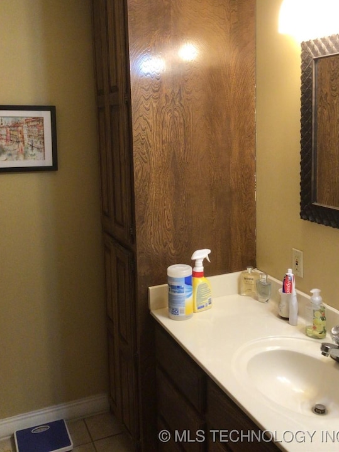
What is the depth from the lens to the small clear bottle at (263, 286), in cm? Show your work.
Edges: (263, 273), (263, 302)
Real span across the view ≈ 12.5 cm
Apparent span = 302 - 273 = 29 px
Focal length ≈ 470 px
Distance = focal length × real span / apparent span = 470 × 12.5 / 29 = 202.6 cm
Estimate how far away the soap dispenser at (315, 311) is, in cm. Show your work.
Edges: (316, 288), (315, 339)
Real span across the view ≈ 17.4 cm
Apparent span = √((316 - 315)² + (339 - 288)²) = 51 px
Distance = focal length × real span / apparent span = 470 × 17.4 / 51 = 160.4 cm
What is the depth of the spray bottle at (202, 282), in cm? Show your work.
Edges: (200, 249), (202, 311)
Real span across the view ≈ 24.6 cm
Apparent span = √((202 - 200)² + (311 - 249)²) = 62 px
Distance = focal length × real span / apparent span = 470 × 24.6 / 62 = 186.5 cm
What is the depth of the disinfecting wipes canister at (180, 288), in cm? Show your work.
Edges: (179, 264), (181, 320)
Real span across the view ≈ 21.5 cm
Apparent span = √((181 - 179)² + (320 - 264)²) = 56 px
Distance = focal length × real span / apparent span = 470 × 21.5 / 56 = 180.4 cm
